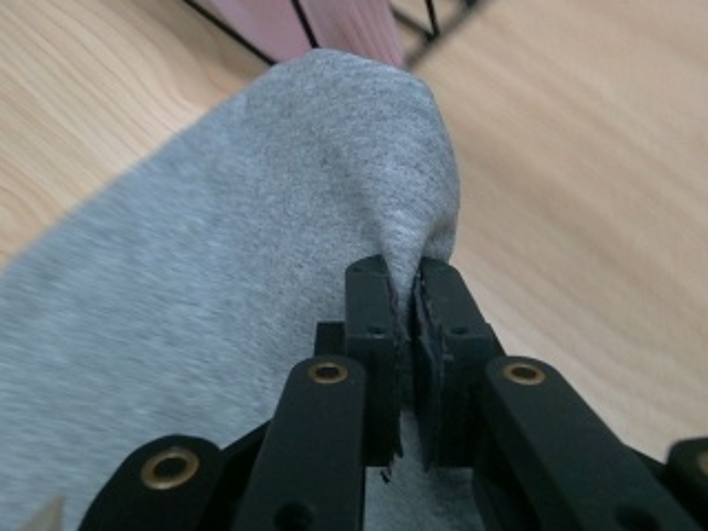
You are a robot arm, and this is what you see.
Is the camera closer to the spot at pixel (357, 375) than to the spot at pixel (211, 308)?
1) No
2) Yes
2
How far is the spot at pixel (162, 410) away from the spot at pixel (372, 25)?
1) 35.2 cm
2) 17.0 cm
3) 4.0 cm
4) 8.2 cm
2
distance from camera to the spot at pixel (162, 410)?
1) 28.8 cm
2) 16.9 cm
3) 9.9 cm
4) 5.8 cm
2
